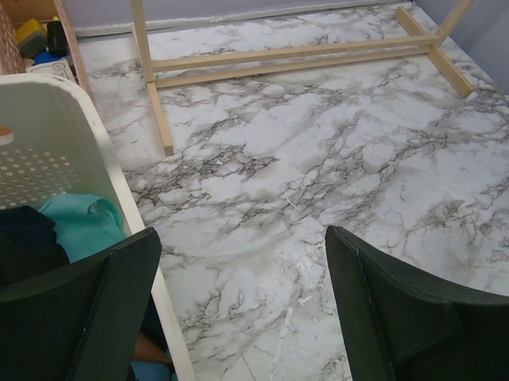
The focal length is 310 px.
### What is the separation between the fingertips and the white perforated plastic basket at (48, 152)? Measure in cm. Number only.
25.6

